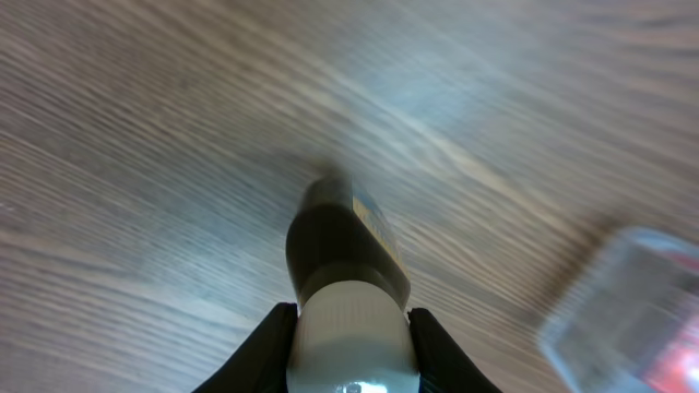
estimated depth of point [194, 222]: 20.6 cm
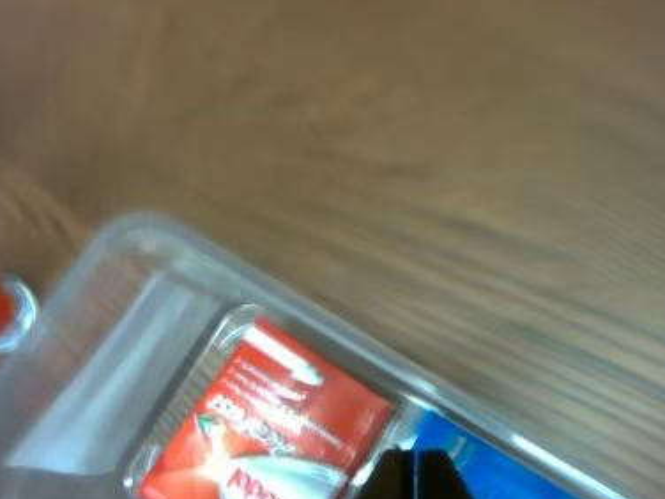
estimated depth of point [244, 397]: 24.1 cm
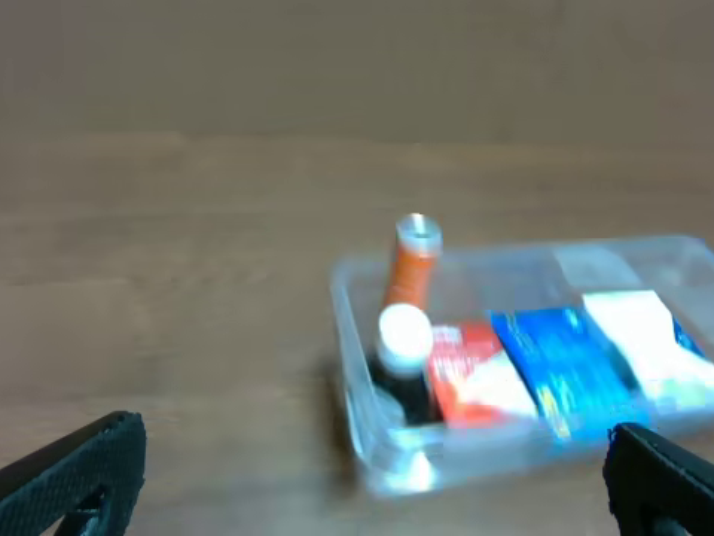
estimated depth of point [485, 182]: 61.0 cm
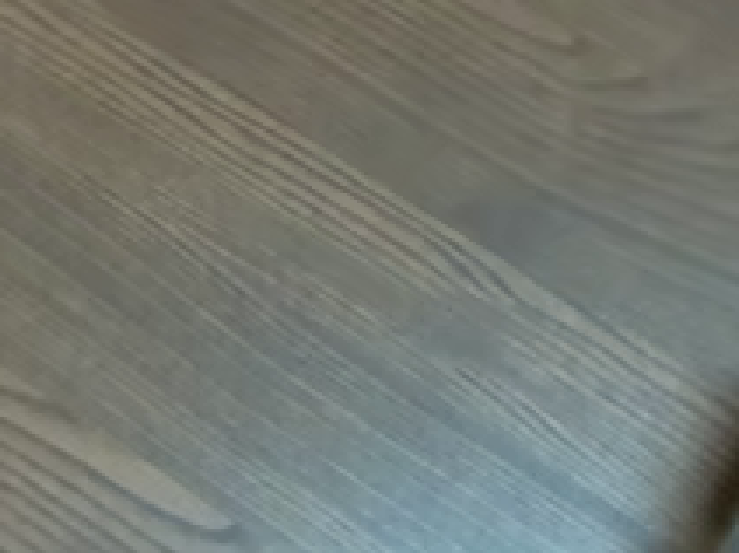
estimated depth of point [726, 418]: 50.6 cm
